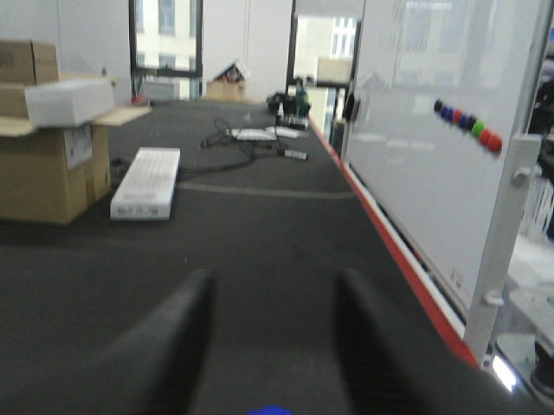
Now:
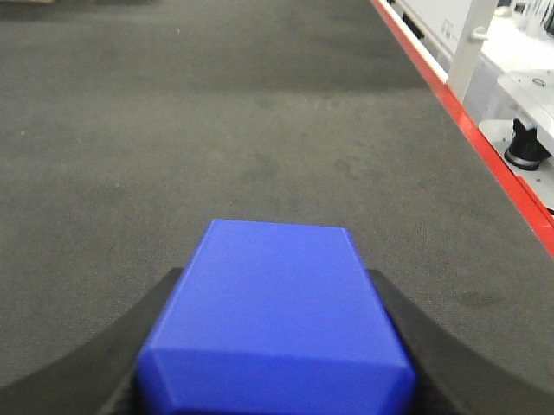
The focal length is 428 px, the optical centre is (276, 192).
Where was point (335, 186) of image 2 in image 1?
out of view
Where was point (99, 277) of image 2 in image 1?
out of view
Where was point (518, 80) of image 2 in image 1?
[532, 299]
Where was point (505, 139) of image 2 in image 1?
[528, 359]
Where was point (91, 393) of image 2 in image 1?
on the gripper
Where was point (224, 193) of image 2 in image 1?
out of view
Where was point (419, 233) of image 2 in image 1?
out of view
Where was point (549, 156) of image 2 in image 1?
out of view
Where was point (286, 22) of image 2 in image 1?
[293, 249]
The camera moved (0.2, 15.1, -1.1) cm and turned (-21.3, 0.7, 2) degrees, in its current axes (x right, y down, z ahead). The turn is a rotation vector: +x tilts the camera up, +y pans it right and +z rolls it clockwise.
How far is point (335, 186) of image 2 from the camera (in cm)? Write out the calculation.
In image 1: out of view, so can't triangulate
Depth ≈ 52.7 cm
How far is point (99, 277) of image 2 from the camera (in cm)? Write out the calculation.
In image 1: out of view, so can't triangulate
Depth ≈ 40.7 cm
